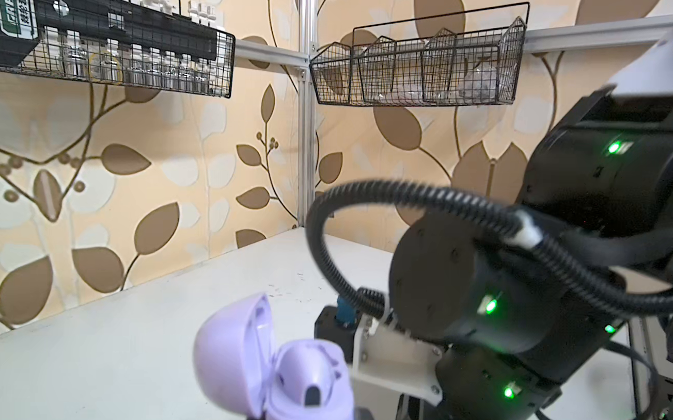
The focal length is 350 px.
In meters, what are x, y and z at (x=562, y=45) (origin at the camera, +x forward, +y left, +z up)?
(0.607, -0.361, 0.247)

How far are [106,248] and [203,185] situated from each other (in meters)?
0.219

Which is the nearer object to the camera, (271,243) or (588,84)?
(588,84)

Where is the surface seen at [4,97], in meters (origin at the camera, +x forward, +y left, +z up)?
(0.447, 0.455, 0.144)

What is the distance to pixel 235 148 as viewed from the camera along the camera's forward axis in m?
0.777

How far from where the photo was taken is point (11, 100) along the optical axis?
0.453m

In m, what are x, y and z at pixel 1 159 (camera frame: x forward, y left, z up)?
(0.451, 0.469, 0.066)

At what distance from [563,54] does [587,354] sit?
58.2cm

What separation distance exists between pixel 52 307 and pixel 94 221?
14.5 cm

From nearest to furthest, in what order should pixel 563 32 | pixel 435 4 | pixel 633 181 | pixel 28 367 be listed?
pixel 633 181
pixel 28 367
pixel 563 32
pixel 435 4

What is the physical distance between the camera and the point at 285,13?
2.763 ft

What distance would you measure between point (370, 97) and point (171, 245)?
509mm

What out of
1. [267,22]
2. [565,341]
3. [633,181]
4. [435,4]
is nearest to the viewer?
[633,181]

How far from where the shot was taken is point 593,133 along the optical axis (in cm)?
20.1

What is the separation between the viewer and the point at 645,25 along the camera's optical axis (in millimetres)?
546

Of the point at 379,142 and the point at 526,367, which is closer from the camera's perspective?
the point at 526,367

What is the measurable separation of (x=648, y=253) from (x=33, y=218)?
67.9 cm

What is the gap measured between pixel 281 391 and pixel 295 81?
0.899m

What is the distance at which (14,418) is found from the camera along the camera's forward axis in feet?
1.053

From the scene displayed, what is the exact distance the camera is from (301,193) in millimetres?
974

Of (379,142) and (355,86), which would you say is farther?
(379,142)

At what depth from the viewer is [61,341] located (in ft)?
1.450

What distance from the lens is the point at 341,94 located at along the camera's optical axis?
830 mm
